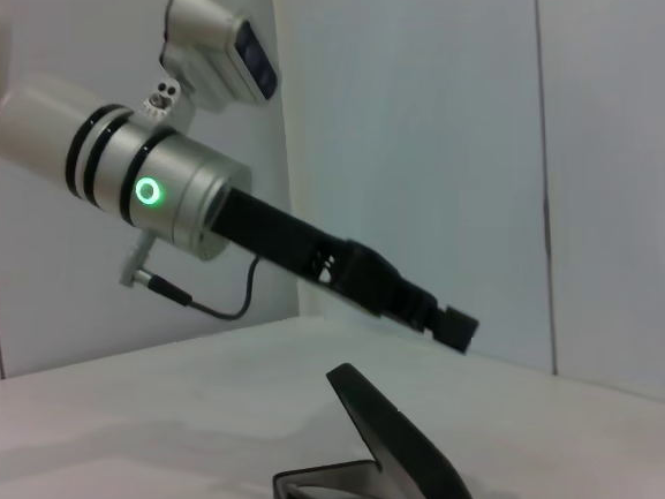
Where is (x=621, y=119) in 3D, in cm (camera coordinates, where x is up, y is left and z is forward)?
(9.9, -22.0, 53.5)

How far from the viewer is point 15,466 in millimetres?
528

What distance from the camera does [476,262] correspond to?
68.0cm

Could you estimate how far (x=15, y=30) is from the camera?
27.54 inches

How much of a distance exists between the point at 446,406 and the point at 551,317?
5.11 inches

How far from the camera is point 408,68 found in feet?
2.354

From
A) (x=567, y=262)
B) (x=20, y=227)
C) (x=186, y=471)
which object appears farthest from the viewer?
(x=20, y=227)

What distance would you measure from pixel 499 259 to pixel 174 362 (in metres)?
0.370

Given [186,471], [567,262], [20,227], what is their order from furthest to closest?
[20,227] > [567,262] > [186,471]

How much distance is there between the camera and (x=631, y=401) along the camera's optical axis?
557 millimetres

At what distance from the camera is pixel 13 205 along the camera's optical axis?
729 mm

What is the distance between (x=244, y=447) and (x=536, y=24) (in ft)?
1.358

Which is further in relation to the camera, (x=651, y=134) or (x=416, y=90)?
(x=416, y=90)

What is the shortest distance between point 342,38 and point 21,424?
515 mm

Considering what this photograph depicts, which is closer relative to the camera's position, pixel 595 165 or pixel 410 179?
pixel 595 165

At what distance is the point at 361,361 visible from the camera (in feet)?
2.351

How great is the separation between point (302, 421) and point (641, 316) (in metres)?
0.281

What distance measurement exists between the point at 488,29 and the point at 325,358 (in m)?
0.361

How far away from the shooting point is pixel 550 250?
2.001 ft

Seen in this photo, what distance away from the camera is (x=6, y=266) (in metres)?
0.737

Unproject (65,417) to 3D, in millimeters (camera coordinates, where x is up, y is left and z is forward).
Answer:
(-150, 238, 627)

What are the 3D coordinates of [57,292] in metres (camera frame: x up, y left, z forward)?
(-0.047, 0.303, 0.772)

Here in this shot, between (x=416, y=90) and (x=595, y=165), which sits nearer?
(x=595, y=165)
